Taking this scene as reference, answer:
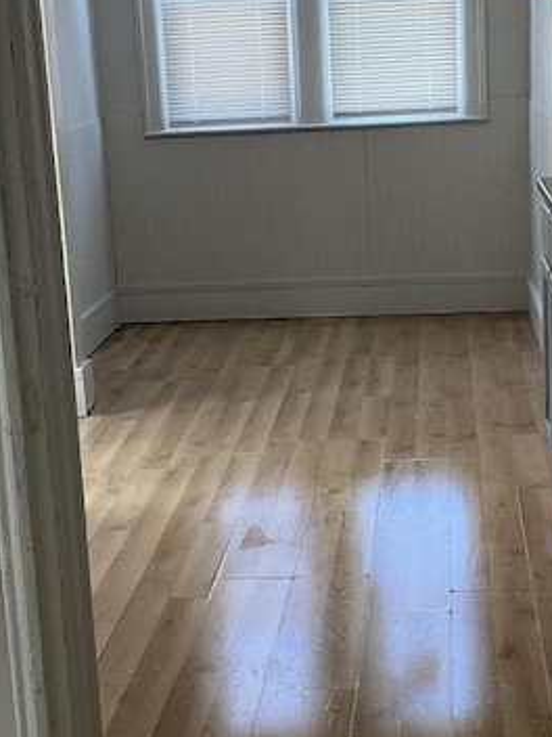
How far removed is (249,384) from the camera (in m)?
5.79

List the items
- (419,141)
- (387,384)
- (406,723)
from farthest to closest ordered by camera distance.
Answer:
1. (419,141)
2. (387,384)
3. (406,723)

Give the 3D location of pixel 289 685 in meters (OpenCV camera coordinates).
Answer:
(0.03, 0.72, 3.12)

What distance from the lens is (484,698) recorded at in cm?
301

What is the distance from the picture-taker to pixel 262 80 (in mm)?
6732

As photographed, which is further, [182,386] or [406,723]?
[182,386]

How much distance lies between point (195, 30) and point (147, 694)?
431 cm

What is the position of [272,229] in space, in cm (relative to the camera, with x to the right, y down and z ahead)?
(-2, -69, 685)

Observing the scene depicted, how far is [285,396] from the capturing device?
5566mm

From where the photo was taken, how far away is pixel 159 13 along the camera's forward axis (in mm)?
6715

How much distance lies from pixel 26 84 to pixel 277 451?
2.91 meters

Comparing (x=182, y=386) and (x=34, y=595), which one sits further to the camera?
(x=182, y=386)

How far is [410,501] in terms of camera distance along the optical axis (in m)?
4.26

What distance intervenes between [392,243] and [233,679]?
154 inches

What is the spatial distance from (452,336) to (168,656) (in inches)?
132

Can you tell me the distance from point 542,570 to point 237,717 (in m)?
1.06

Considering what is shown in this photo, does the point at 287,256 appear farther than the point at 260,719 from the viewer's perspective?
Yes

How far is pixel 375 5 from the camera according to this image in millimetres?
6572

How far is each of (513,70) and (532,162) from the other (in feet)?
1.74

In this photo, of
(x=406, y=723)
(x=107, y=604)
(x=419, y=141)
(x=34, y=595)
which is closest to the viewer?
(x=34, y=595)

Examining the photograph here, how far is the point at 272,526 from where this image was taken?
163 inches

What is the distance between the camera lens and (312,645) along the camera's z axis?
332 centimetres

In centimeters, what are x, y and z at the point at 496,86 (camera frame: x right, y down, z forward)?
(105, -134, 654)
